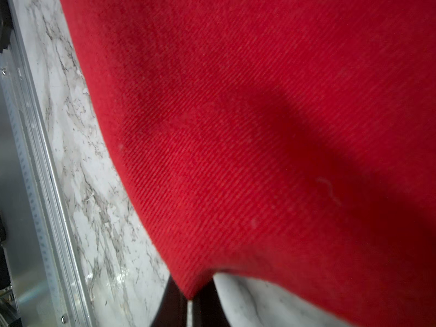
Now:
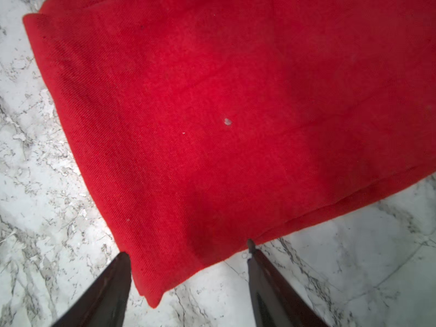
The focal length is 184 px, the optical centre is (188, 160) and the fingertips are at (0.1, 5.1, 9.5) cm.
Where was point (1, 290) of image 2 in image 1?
[91, 244]
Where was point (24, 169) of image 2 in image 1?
[92, 127]
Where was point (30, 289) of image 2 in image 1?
[107, 254]
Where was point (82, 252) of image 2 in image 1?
[141, 236]
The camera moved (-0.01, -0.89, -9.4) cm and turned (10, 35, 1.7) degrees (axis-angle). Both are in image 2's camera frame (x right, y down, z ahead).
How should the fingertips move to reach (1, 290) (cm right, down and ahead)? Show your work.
Same point in image 1: (91, 244)
Lens distortion: small
Corrected for the turn = (91, 244) rotated by (-10, -35, -1.7) degrees = (-222, 419)
Disparity in x = -222 − 1 = -223 px
Pixels from centre = -222 − 188 = -410 px
Depth = (focal length × move right − pixels from centre × move ahead) ÷ disparity = (184 × (-0.01) − (-410) × (-9.4)) ÷ (-223) = (-1.84 − 3854) ÷ (-223) = -3855.84 ÷ (-223) = 17.3 cm
Right of the camera ≈ -17.7 cm
Down from the camera ≈ 11.5 cm
From the fingertips = (right, down, depth) − fingertips = (-17.7, 11.5, 17.3) − (0.1, 5.1, 9.5) = (-17.8, 6.4, 7.8) cm
Between the fingers? no
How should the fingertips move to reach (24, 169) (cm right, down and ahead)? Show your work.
Same point in image 1: (92, 127)
Lens distortion: small
Corrected for the turn = (92, 127) rotated by (-10, -35, -1.7) degrees = (-160, 154)
Disparity in x = -160 − 24 = -184 px
Pixels from centre = -160 − 188 = -348 px
Depth = (focal length × move right − pixels from centre × move ahead) ÷ disparity = (184 × (-0.01) − (-348) × (-9.4)) ÷ (-184) = (-1.84 − 3271.2) ÷ (-184) = -3273.04 ÷ (-184) = 17.8 cm
Right of the camera = (x − centre x) × depth ÷ focal length = (24 − 188) × 17.8 ÷ 184 = -15.9 cm
Down from the camera = (y − centre y) × depth ÷ focal length = (169 − 160) × 17.8 ÷ 184 = 0.9 cm
From the fingertips = (right, down, depth) − fingertips = (-15.9, 0.9, 17.8) − (0.1, 5.1, 9.5) = (-16.0, -4.2, 8.3) cm
Between the fingers? no
